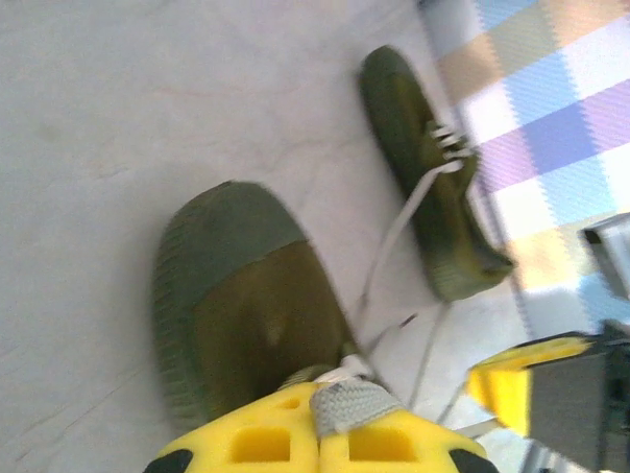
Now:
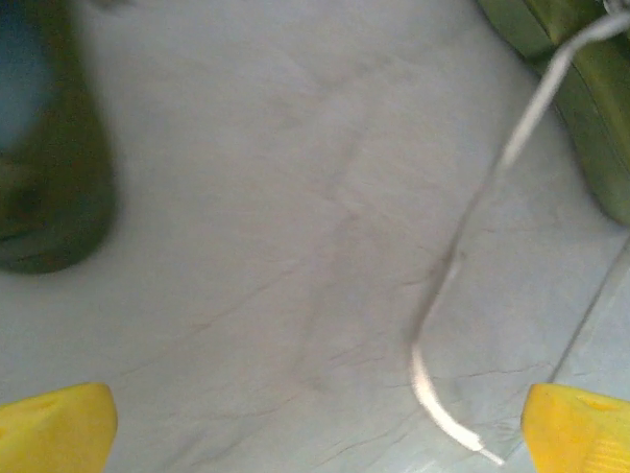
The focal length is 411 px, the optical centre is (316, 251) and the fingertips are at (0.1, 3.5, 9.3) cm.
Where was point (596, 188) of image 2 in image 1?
[431, 270]
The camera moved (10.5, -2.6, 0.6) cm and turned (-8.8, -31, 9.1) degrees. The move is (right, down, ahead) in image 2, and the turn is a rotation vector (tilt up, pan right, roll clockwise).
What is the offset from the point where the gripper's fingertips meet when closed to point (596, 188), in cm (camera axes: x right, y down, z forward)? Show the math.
In image 1: (431, 270)
Lens distortion: small
With the camera's turn undone = (431, 270) rotated by (8.8, 31, -9.1) degrees = (750, 151)
Parallax in x = 750 - 596 = 154 px
Pixels from centre = 750 - 316 = 434 px
Depth = (focal length * move right - pixels from centre * move ahead) / parallax = (411 * 10.5 - 434 * 0.6) / 154 = (4315.5 - 260.4) / 154 = 4055.1 / 154 = 26.3 cm
Right of the camera ≈ 18.1 cm
Down from the camera ≈ -4.1 cm
From the fingertips = (right, down, depth) - fingertips = (18.1, -4.1, 26.3) - (0.1, 3.5, 9.3) = (18.0, -7.6, 17.0) cm
If I closed now, would that point be between the fingertips? no
